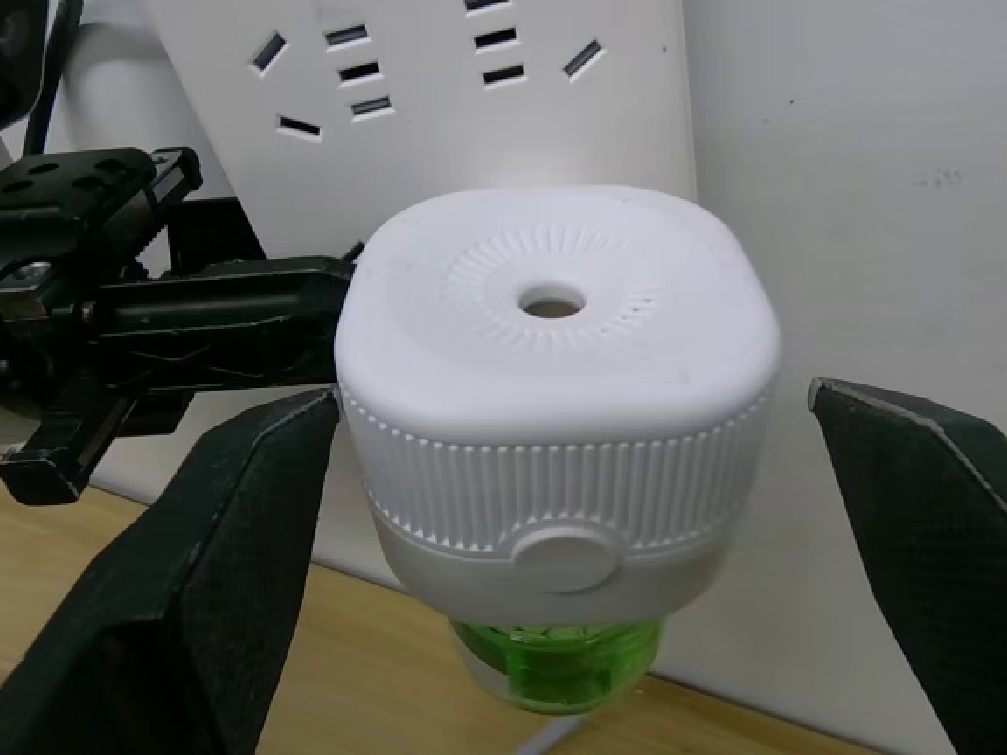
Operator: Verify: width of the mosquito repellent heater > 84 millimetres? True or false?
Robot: false
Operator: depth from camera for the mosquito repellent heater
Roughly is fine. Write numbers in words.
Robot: seventy-eight millimetres
